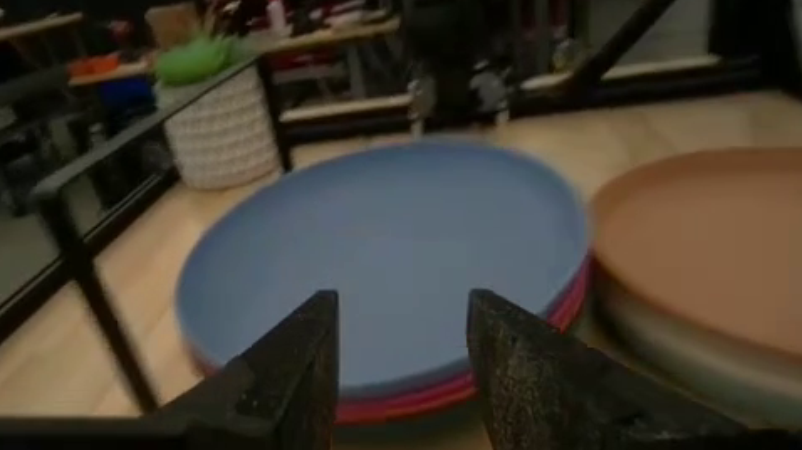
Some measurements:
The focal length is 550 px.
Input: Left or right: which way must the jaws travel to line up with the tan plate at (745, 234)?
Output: right
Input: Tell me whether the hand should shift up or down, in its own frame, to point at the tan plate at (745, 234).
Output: down
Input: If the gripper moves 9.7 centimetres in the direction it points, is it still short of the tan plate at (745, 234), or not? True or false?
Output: true
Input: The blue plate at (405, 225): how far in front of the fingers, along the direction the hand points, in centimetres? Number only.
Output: 21.4
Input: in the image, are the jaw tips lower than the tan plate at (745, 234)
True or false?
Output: true
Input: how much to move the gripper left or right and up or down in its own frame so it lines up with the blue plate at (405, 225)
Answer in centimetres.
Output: right: 1.5 / down: 5.8
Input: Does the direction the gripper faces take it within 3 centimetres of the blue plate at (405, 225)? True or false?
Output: false
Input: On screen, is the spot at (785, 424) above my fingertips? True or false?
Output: false
